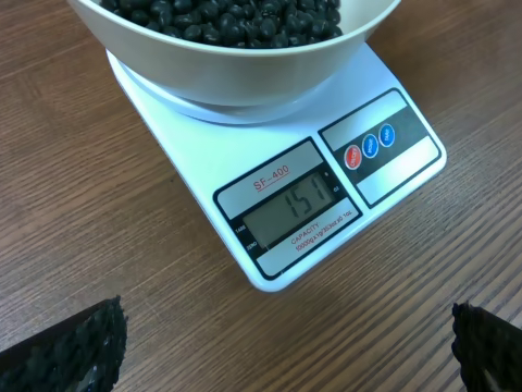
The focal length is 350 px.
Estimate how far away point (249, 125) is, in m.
0.202
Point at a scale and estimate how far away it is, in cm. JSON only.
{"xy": [298, 168], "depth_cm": 20.3}
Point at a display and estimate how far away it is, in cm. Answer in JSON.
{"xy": [295, 205], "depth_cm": 19.8}
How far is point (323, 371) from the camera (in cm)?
19.2
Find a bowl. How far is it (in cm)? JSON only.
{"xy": [215, 75], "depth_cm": 13.7}
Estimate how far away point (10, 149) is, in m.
0.197
